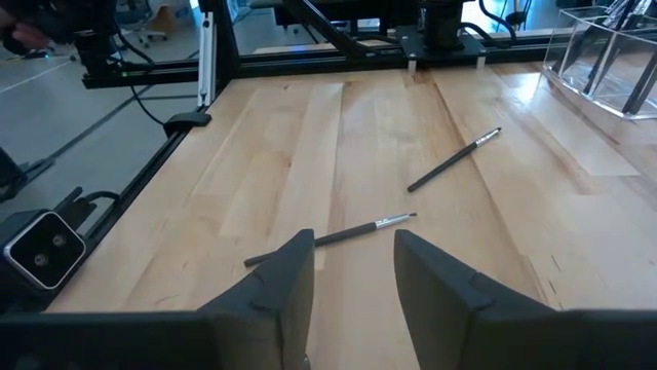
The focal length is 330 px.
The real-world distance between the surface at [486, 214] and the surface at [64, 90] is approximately 404.5cm.
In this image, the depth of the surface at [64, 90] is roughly 317.5cm.
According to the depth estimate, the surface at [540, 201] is 27.6cm from the camera.
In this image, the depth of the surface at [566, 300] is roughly 20.5cm.
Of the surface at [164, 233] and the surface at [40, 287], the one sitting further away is the surface at [164, 233].
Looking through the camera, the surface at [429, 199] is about 28.9cm away.
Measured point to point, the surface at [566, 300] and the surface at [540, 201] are 9.7cm apart.
